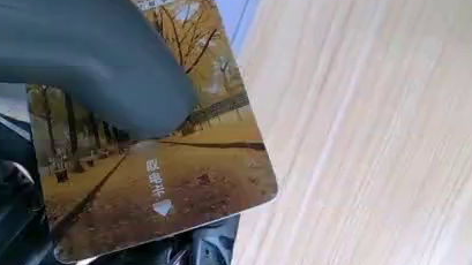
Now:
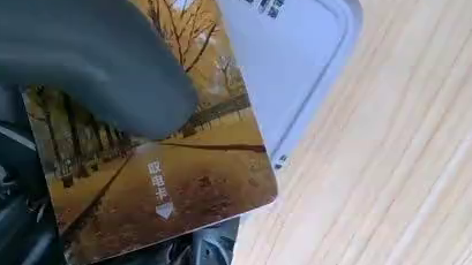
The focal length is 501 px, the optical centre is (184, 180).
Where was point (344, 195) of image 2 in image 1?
[264, 128]
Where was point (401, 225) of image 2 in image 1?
[314, 151]
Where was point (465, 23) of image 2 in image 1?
out of view
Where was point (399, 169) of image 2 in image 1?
[306, 103]
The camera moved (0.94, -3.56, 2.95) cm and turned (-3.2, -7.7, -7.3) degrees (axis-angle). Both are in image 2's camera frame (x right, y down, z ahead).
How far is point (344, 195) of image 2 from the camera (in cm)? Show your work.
In image 1: (264, 128)
Lens distortion: small
With the camera's turn undone = (264, 128) rotated by (3.2, 7.7, 7.3) degrees = (344, 113)
Shift in y = 113 - 195 = -82 px
Pixels from centre = 113 - 180 = -67 px
Depth = (focal length * move down - pixels from centre * move ahead) / shift = (501 * (-3.56) - (-67) * 2.95) / (-82) = (-1783.56 - (-197.65)) / (-82) = -1585.91 / (-82) = 19.3 cm
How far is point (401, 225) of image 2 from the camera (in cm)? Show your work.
In image 1: (314, 151)
Lens distortion: small
With the camera's turn undone = (314, 151) rotated by (3.2, 7.7, 7.3) degrees = (394, 143)
Shift in y = 143 - 225 = -82 px
Pixels from centre = 143 - 180 = -37 px
Depth = (focal length * move down - pixels from centre * move ahead) / shift = (501 * (-3.56) - (-37) * 2.95) / (-82) = (-1783.56 - (-109.15)) / (-82) = -1674.41 / (-82) = 20.4 cm
